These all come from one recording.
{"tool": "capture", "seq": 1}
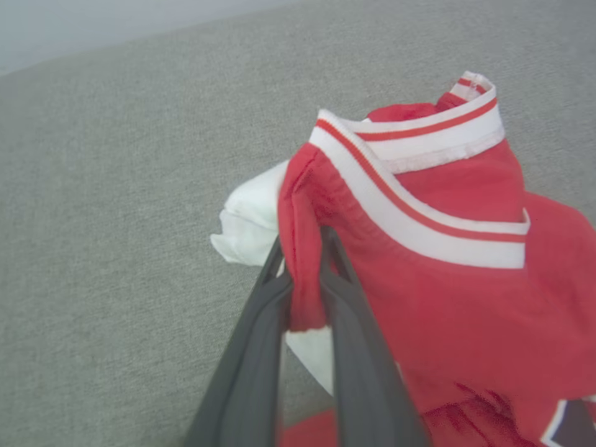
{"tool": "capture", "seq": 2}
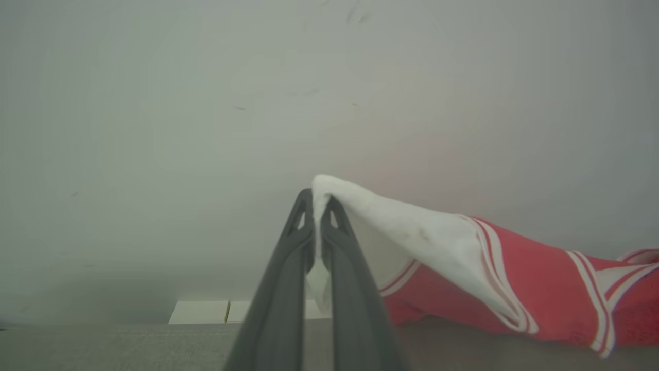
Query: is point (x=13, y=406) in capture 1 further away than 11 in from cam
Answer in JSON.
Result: {"answer": false}
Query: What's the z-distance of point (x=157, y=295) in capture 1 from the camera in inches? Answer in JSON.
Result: {"answer_in": 7.2}
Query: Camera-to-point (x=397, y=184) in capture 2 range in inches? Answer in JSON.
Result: {"answer_in": 13.2}
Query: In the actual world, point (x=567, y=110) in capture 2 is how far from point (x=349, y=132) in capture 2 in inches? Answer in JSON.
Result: {"answer_in": 10.5}
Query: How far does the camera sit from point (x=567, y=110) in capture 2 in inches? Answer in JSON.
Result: {"answer_in": 11.6}
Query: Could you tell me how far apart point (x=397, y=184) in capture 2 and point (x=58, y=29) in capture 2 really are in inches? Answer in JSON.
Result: {"answer_in": 15.6}
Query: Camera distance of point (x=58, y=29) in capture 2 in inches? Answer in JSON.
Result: {"answer_in": 8.8}
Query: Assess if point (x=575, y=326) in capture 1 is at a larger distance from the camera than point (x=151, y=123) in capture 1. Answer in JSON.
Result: {"answer": false}
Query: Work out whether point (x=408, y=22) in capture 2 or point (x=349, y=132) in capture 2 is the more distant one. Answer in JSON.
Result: {"answer": "point (x=349, y=132) in capture 2"}
